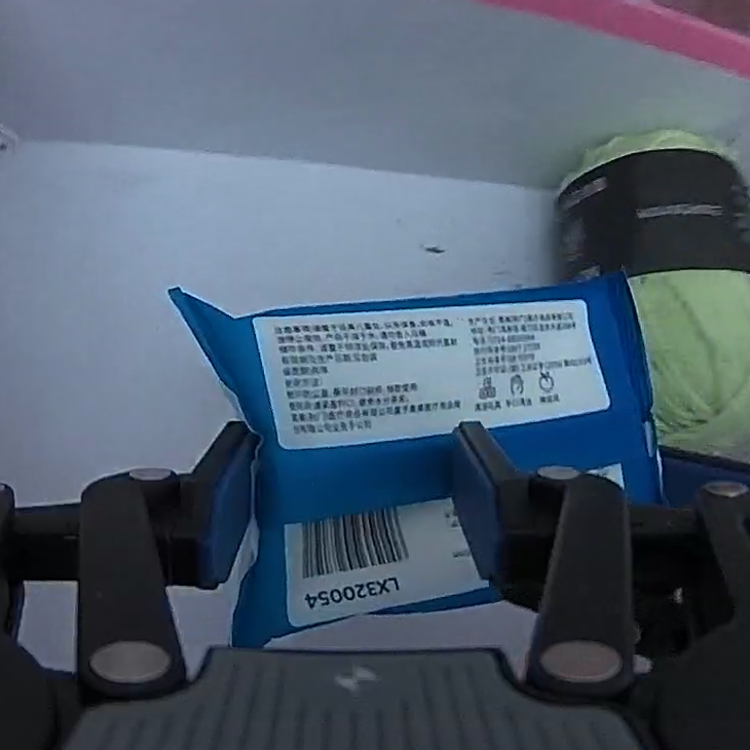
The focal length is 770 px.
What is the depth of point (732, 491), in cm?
9.3
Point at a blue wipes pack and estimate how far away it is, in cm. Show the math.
Position in the image: (357, 399)
Opposite edges: (403, 300), (458, 605)
Apparent span = √((458 - 403)² + (605 - 300)²) = 310 px
Real span ≈ 6.7 cm
Distance = focal length × real span / apparent span = 770 × 6.7 / 310 = 16.6 cm
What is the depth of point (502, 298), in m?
0.179
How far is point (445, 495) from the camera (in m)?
0.154
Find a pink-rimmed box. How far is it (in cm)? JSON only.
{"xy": [254, 111], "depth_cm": 23.8}
